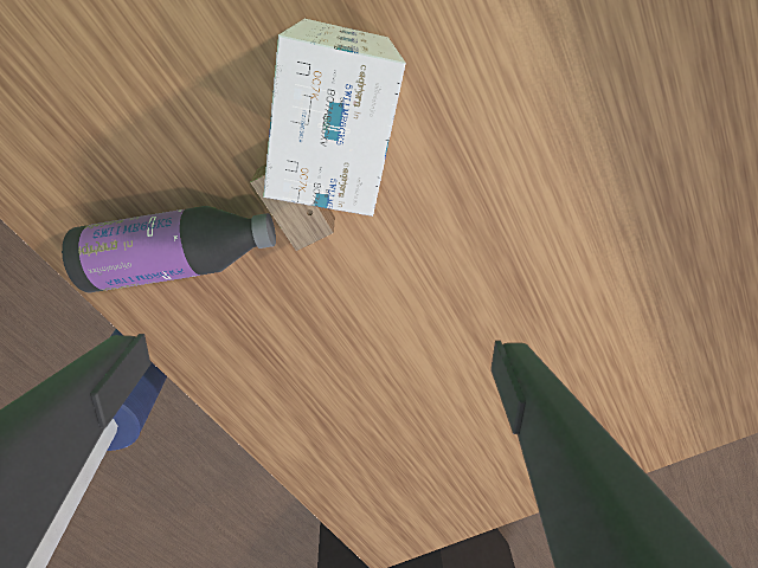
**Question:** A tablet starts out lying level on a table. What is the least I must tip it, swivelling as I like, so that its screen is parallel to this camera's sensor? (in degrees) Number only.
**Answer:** 31

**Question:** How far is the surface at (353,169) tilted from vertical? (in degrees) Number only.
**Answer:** 90

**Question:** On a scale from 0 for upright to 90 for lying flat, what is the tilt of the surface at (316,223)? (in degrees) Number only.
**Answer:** 89

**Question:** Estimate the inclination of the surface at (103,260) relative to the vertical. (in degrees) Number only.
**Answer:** 74

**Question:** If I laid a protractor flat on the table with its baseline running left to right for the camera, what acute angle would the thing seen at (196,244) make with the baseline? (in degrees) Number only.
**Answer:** 9

